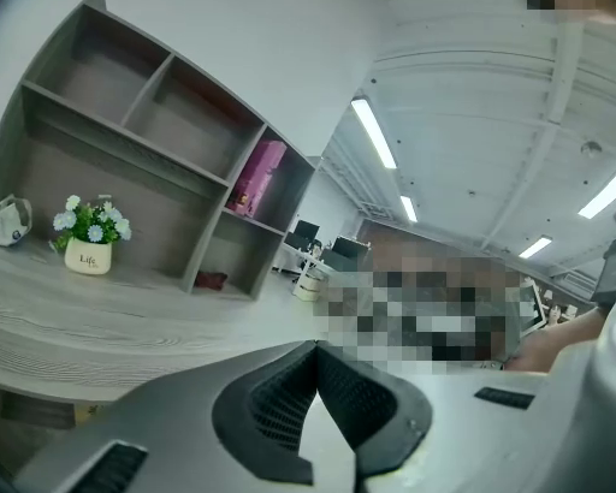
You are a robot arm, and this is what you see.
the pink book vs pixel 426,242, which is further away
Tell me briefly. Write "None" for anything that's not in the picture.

Farther: pixel 426,242

